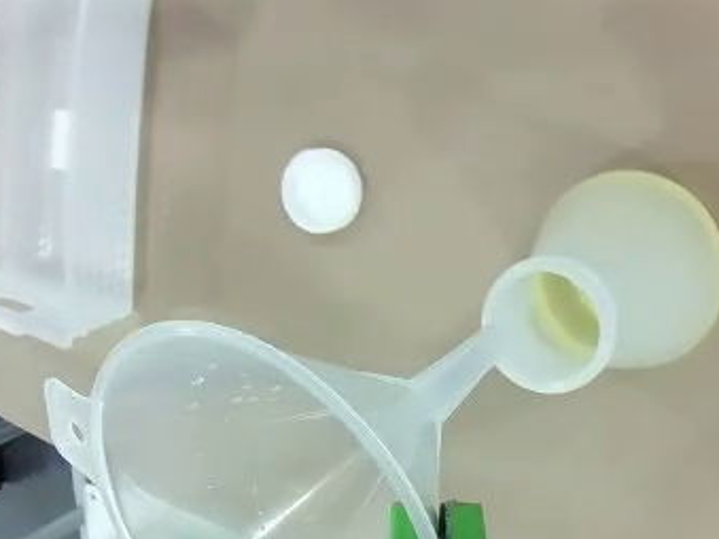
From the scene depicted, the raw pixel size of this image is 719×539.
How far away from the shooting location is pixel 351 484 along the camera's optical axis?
17.5 cm

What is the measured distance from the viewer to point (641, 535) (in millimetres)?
413

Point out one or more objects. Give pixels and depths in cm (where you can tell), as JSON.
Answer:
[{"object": "flask", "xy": [647, 266]}, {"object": "funnel", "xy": [242, 463], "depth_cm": 18.3}]

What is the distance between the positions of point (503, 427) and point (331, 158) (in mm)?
196

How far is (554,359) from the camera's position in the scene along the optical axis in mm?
260

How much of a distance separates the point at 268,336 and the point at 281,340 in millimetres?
11

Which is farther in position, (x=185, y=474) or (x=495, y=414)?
(x=495, y=414)

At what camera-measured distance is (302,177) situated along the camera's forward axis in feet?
1.602

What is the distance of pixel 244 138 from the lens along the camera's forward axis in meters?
0.518

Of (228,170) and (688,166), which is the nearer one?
(688,166)

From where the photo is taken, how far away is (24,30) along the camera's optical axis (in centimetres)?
62.4

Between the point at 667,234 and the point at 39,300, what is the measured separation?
19.43 inches

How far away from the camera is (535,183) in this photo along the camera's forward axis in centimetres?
42.0

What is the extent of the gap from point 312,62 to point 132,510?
14.11 inches

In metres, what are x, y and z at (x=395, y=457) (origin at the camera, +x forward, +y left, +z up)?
(0.128, -0.006, -0.032)

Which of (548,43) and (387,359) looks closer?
(548,43)

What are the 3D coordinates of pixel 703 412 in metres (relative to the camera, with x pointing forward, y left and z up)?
(0.387, -0.189, -0.076)

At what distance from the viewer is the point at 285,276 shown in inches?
20.34
